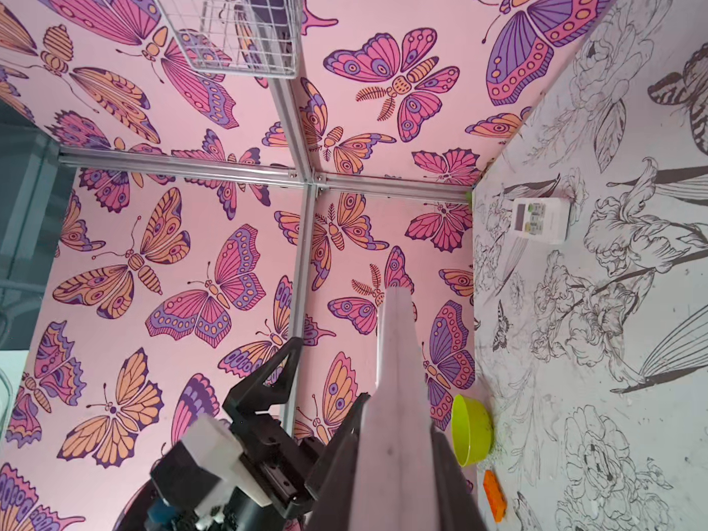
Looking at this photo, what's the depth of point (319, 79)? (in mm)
Maybe 554 millimeters.
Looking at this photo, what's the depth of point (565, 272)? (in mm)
Maybe 394 millimeters.
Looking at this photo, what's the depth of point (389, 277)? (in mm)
Maybe 806 millimeters.
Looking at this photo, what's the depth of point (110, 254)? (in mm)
Maybe 829 millimeters.
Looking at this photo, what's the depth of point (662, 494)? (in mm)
Maybe 250 millimeters.
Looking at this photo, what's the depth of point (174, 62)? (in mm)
Maybe 563 millimeters.
